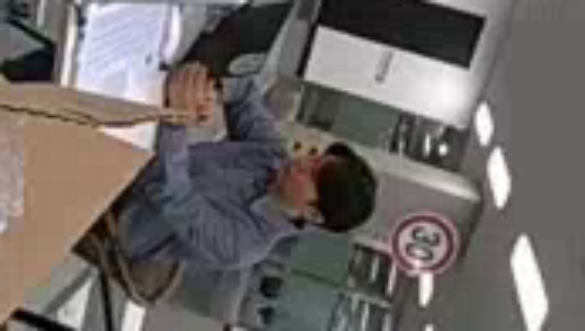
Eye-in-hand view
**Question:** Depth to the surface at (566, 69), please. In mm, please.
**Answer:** Its depth is about 6405 millimeters.

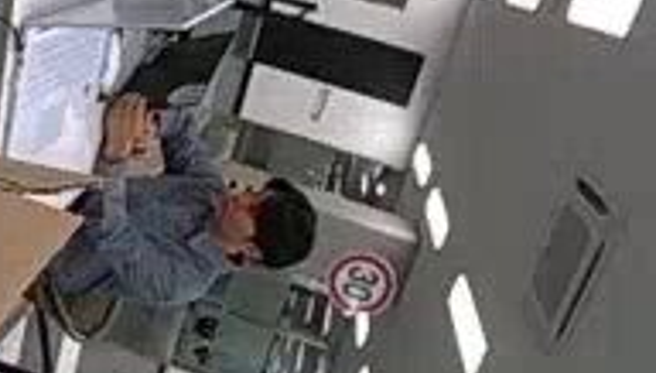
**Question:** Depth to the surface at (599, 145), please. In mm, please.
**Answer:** Its depth is about 4548 millimeters.

